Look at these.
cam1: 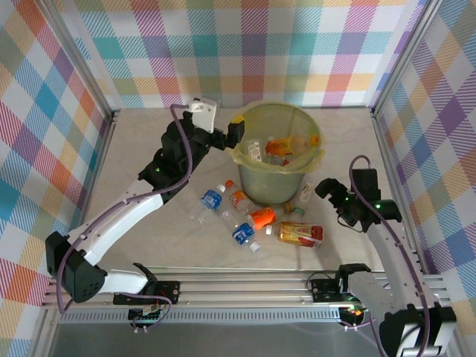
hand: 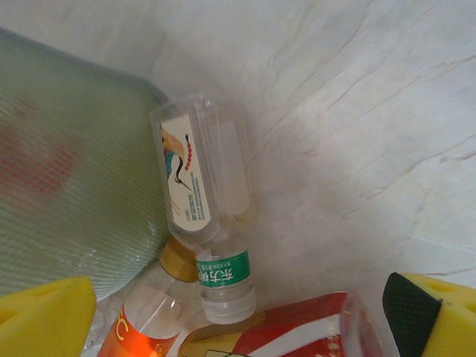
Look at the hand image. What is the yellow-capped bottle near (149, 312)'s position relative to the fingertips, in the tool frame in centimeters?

left 7.4 cm, then down 13.6 cm, then forward 10.1 cm

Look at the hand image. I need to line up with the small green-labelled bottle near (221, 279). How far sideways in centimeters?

left 1.1 cm

